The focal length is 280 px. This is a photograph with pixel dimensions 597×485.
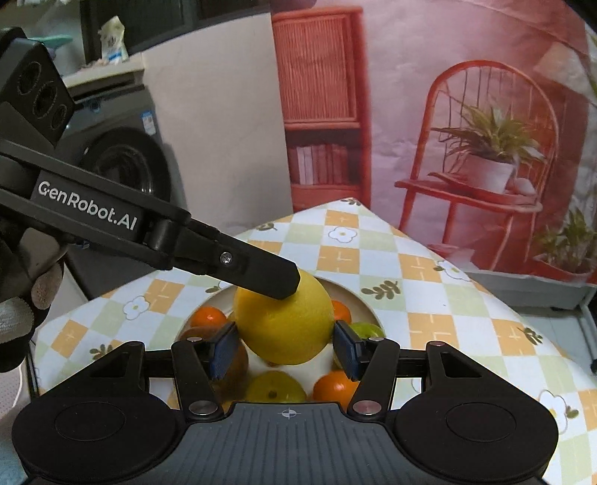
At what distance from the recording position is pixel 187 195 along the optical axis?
4.008 feet

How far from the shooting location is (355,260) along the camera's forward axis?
0.36 metres

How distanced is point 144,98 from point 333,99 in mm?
834

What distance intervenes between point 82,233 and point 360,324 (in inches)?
7.83

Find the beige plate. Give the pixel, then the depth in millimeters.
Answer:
(355, 300), 272 millimeters

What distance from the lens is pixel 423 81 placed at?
46.6 cm

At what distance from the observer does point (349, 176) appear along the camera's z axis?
0.66 m

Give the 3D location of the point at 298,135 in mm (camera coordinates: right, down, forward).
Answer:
(30, -304, 630)

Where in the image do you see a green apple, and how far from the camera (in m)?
(367,329), 0.208 m

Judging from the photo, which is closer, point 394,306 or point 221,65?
point 394,306

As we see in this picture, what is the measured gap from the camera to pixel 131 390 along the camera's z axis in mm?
57

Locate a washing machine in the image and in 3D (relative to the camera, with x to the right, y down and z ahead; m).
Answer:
[122,164], at (-0.660, -0.388, 0.937)

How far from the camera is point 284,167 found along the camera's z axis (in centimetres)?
100.7

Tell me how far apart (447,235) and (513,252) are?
9.59 inches

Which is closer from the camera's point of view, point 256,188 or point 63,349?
point 63,349

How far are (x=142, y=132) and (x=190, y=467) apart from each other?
1.13 metres

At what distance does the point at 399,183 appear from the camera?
639 mm

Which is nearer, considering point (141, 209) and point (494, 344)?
point (141, 209)

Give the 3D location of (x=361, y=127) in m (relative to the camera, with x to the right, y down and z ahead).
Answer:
(0.175, -0.310, 0.576)

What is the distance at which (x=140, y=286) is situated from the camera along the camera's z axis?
357 millimetres
